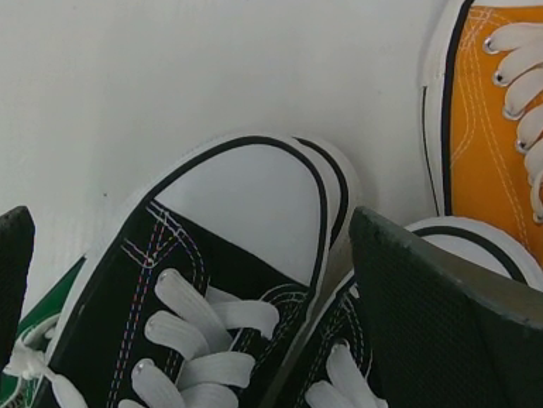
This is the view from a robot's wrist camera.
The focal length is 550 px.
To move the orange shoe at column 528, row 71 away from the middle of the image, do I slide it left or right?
right

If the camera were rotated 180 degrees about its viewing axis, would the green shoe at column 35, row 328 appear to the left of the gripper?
no

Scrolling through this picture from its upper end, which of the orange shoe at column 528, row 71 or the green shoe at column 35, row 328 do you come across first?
the orange shoe

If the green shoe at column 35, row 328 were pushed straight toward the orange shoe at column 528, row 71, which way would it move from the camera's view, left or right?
right

